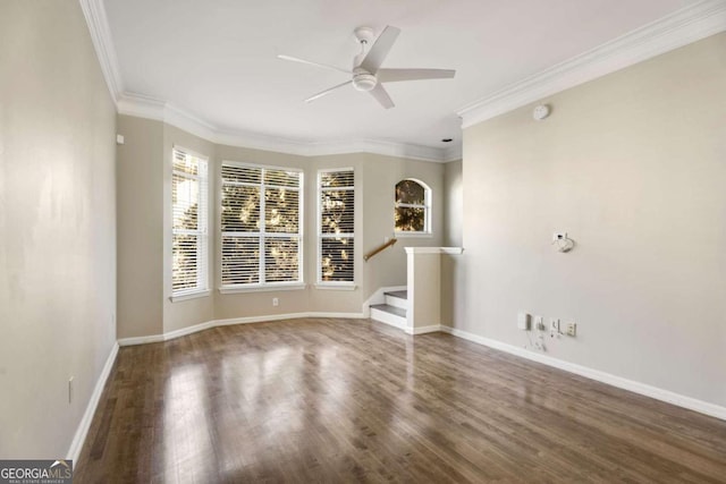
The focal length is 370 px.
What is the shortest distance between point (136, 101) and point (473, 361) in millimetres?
4884

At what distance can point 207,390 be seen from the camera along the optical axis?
316cm

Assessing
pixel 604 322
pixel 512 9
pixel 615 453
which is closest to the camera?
pixel 615 453

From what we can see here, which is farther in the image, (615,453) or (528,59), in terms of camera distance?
(528,59)

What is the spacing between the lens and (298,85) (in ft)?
13.1

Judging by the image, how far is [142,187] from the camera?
4473 millimetres

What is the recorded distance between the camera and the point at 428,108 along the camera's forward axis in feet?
15.4

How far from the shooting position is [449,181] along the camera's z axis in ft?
22.7

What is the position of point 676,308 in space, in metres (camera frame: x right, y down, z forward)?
(2.46, 0.53, 2.89)

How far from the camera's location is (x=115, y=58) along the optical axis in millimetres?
3445

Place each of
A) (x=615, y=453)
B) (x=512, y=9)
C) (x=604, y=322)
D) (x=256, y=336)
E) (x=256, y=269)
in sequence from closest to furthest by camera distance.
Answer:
1. (x=615, y=453)
2. (x=512, y=9)
3. (x=604, y=322)
4. (x=256, y=336)
5. (x=256, y=269)

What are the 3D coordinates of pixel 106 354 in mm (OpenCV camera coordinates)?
(-2427, 1061, 3480)

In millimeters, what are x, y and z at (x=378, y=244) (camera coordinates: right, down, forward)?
(259, 38, 6223)

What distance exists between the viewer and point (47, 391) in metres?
1.74

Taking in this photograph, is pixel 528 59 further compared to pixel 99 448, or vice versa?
pixel 528 59

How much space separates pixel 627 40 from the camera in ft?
10.2

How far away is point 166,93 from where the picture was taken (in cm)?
427

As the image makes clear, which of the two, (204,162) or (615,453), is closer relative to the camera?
(615,453)

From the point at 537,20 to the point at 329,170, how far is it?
389cm

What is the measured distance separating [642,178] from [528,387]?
6.65 ft

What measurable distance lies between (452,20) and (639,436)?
322cm

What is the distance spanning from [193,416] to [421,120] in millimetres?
4400

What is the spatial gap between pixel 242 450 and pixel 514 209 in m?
3.56
